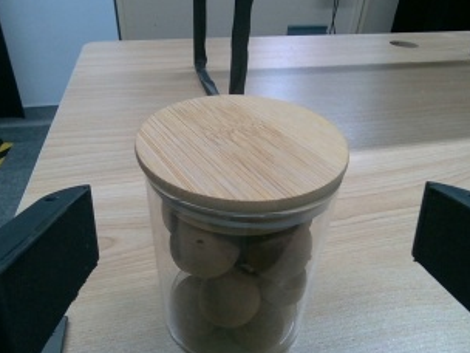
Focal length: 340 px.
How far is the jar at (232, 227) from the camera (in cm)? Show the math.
Physical size ≈ 5.6 cm
Edge pixels: (152, 227), (326, 227)
Apparent size = 326 - 152 = 174 px
Distance from the camera = focal length · physical size / apparent size = 340 · 5.6 / 174 = 10.9 cm
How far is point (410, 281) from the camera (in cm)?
16.2
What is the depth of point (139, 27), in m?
1.59
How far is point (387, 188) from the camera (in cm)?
22.0
